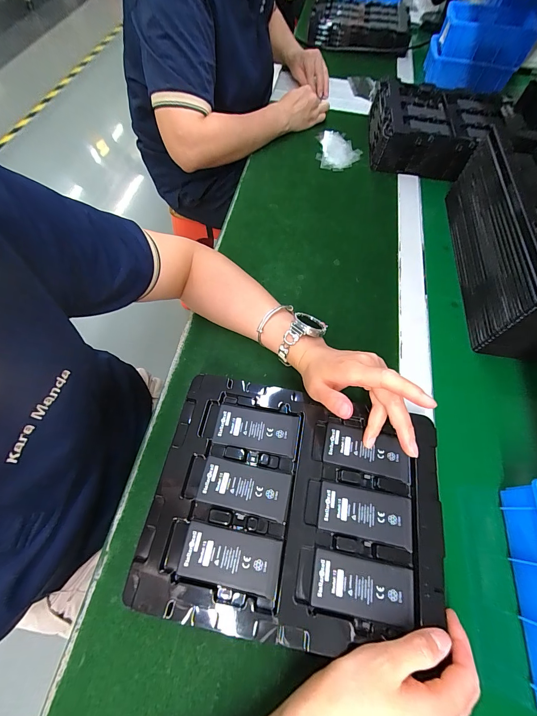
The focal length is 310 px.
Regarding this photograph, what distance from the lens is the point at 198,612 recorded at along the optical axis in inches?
10.43

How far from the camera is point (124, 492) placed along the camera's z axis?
33.8cm

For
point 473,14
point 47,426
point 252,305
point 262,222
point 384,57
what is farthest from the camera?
point 384,57

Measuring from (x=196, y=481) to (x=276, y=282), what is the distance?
303 mm

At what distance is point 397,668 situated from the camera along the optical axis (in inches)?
9.21

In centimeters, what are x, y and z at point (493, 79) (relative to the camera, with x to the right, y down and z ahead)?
(54.1, -66.9, 72.0)

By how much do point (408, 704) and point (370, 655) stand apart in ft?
0.105

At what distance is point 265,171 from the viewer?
0.599 metres

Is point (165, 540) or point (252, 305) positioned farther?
point (252, 305)

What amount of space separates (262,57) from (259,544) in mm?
900

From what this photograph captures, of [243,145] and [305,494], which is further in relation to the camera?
[243,145]

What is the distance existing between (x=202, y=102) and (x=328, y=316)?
1.390 ft

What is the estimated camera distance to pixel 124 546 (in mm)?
317

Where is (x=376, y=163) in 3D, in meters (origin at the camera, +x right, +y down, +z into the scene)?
(0.215, -0.386, 0.601)

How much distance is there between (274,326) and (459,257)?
34.6 cm

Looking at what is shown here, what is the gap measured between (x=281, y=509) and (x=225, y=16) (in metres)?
0.801

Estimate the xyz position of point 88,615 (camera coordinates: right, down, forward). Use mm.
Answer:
(-165, 237, 291)

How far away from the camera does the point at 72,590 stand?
39.3 cm

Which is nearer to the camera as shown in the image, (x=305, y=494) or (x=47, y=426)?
(x=47, y=426)

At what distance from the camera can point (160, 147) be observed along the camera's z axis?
71.6cm

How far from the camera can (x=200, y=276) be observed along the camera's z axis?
0.393m

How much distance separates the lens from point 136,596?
269 mm

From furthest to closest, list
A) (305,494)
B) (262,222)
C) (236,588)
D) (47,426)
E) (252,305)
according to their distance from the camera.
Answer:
(262,222) > (252,305) > (305,494) > (236,588) > (47,426)
